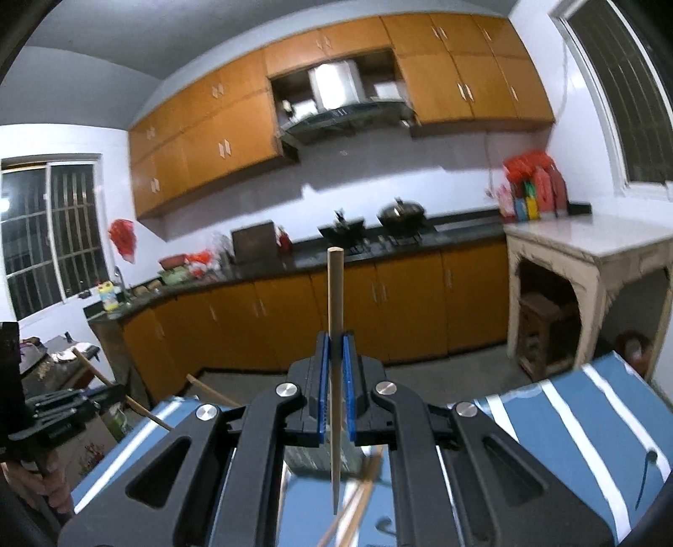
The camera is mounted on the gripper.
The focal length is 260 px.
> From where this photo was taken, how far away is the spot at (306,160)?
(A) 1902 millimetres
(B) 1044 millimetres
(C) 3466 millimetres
A
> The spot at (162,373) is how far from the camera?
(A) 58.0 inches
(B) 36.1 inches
A
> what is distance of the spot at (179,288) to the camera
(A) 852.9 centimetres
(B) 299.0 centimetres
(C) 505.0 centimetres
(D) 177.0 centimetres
D
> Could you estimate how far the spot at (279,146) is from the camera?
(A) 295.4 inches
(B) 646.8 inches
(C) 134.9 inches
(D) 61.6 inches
D
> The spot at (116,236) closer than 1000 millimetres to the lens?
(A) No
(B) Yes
A
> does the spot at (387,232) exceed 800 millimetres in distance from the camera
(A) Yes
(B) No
A
